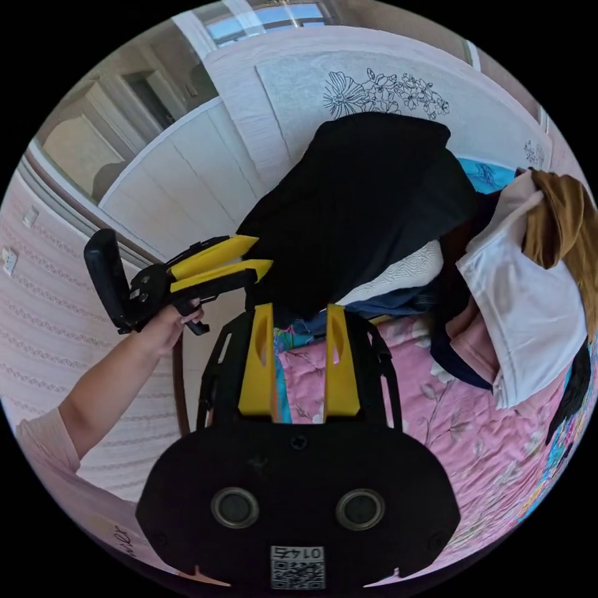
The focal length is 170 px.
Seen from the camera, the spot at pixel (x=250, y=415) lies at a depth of 58 millimeters.
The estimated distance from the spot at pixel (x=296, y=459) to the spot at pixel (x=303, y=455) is 2 millimeters.
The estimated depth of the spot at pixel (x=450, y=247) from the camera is 187 millimeters.
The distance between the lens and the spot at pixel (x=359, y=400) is 61 millimeters.
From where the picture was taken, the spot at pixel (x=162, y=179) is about 368 millimeters away.
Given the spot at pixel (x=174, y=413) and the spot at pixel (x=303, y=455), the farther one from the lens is the spot at pixel (x=174, y=413).
